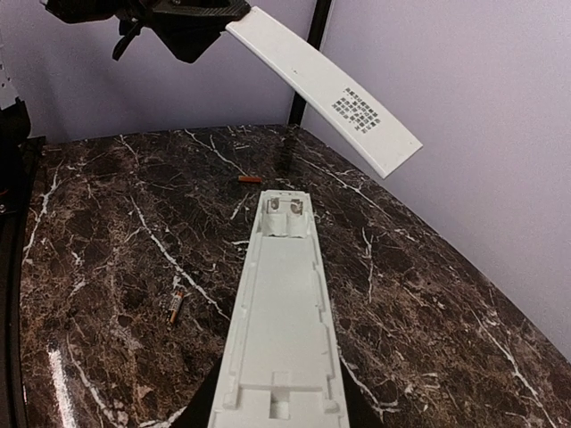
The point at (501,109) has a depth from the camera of 43.5 cm.
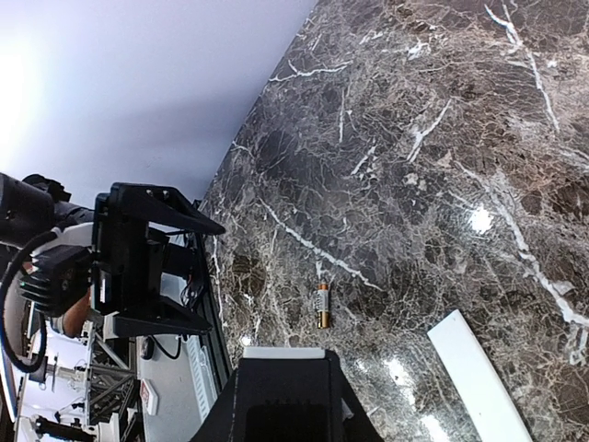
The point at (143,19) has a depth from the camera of 51.9 cm.
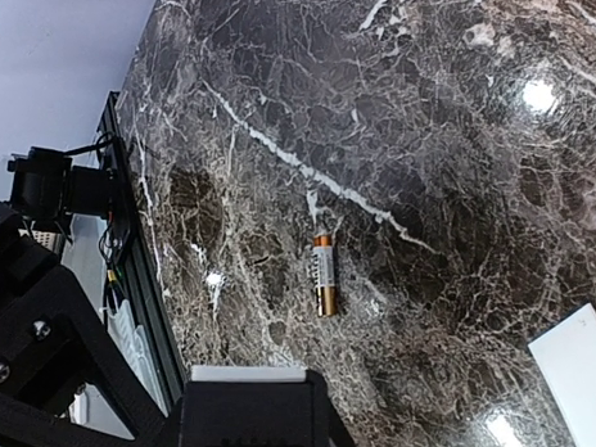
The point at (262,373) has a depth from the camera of 6.9 cm.
